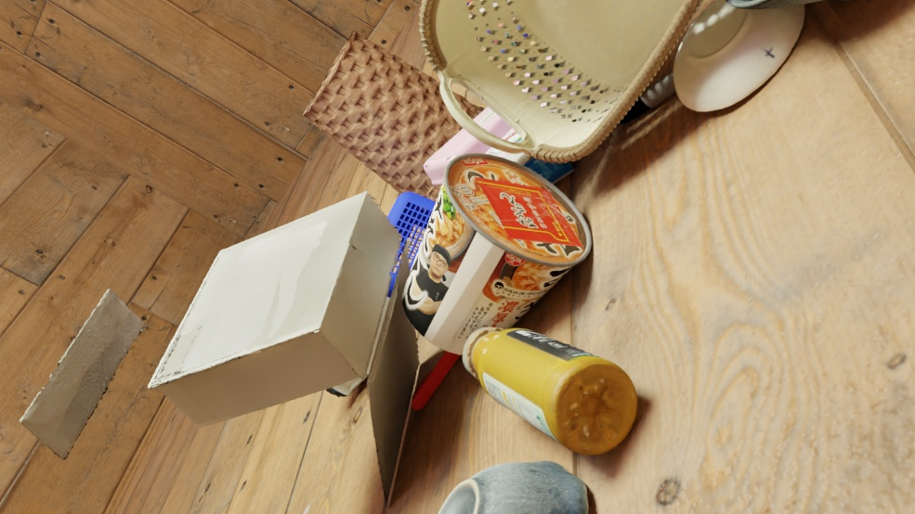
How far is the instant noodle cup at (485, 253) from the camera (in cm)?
66.4
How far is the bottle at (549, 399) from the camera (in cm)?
54.5
